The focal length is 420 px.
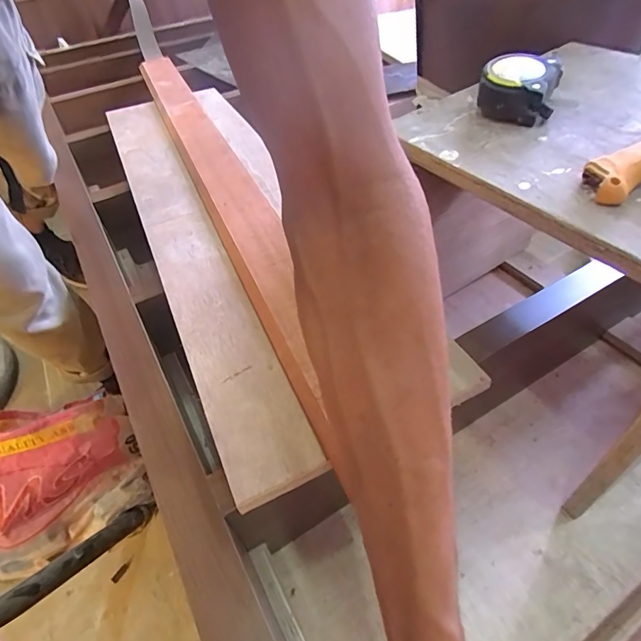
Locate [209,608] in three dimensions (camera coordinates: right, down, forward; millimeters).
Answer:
(-80, 206, 304)

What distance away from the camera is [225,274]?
531mm

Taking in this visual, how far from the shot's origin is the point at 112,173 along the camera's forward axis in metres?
1.002

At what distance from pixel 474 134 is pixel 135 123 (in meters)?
0.763

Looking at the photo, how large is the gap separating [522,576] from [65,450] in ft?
2.041

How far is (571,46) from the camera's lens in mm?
505

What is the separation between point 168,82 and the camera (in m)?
1.014

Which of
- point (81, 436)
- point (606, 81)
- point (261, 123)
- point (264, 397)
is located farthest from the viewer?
point (81, 436)

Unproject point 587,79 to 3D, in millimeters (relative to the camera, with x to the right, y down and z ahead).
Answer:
(288, -260, 457)

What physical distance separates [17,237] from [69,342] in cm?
18.2

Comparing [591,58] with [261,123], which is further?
[591,58]

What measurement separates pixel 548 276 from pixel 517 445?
0.315 metres

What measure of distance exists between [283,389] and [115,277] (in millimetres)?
316

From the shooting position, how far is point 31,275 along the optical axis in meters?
0.477

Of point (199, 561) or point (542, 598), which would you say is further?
point (542, 598)

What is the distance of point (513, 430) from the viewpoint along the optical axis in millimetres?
546

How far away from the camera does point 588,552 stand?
17.31 inches

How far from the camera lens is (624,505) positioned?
1.525ft

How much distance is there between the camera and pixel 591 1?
522 millimetres

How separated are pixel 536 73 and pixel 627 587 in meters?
0.502

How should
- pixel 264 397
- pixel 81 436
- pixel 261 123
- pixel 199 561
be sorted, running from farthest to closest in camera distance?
pixel 81 436 > pixel 264 397 > pixel 199 561 > pixel 261 123

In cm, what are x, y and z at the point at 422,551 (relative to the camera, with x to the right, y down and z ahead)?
(4.6, 10.4, 19.0)
